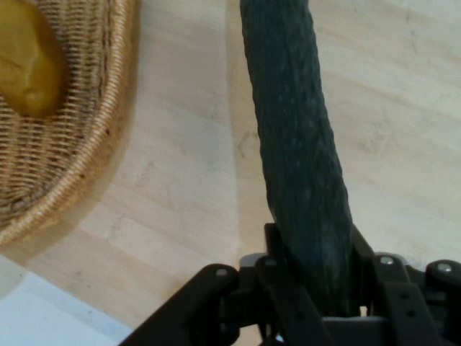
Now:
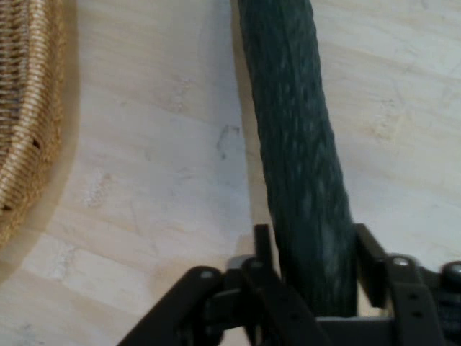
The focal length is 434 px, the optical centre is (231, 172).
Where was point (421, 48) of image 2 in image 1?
[408, 84]
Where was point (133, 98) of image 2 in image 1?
[177, 104]
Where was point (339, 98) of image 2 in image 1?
[339, 118]
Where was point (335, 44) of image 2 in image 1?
[340, 75]
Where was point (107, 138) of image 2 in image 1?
[154, 133]
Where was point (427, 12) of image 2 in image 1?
[416, 56]
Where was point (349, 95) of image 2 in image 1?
[347, 116]
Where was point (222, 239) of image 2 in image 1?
[235, 220]
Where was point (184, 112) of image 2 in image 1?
[216, 119]
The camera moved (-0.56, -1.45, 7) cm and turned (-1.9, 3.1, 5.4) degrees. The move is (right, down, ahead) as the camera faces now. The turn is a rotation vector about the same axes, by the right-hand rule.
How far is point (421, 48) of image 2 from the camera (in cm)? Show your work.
Match in image 1: (408, 84)
Lens distortion: small
Without the rotation = (408, 84) rotated by (1.9, -3.1, -5.4) degrees = (373, 56)
Parallax in x = 373 - 421 = -48 px
Pixels from centre = 373 - 231 = 142 px
Depth = (focal length · move right - pixels from centre · move ahead) / parallax = (434 · (-0.56) - 142 · 7) / (-48) = (-243.04 - 994) / (-48) = -1237.04 / (-48) = 25.8 cm
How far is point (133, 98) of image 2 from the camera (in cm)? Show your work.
Match in image 1: (177, 104)
Lens distortion: small
Without the rotation = (177, 104) rotated by (1.9, -3.1, -5.4) degrees = (146, 95)
Parallax in x = 146 - 133 = 13 px
Pixels from centre = 146 - 231 = -85 px
Depth = (focal length · move right - pixels from centre · move ahead) / parallax = (434 · (-0.56) - (-85) · 7) / 13 = (-243.04 - (-595)) / 13 = 351.96 / 13 = 27.1 cm
